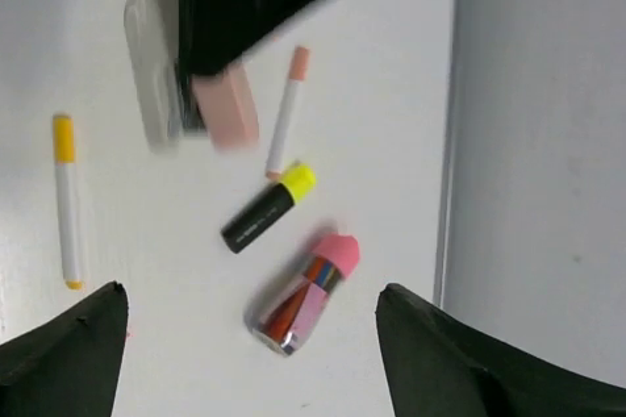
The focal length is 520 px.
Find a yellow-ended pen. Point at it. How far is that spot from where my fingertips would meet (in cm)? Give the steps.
Where the fingertips would meet: at (252, 292), depth: about 14.9 cm
Yellow-ended pen: at (63, 128), depth: about 35.2 cm
Forward = object depth - fingertip depth = 35.2 - 14.9 = 20.3 cm
Right of the fingertips: about -13.3 cm
Down from the fingertips: about -8.2 cm
Straight-line distance = sqrt(forward^2 + right^2 + down^2) = sqrt(20.3^2 + (-13.3)^2 + (-8.2)^2) = 25.6 cm
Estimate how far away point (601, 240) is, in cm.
55.9
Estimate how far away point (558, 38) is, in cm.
56.8
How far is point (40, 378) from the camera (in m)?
0.087
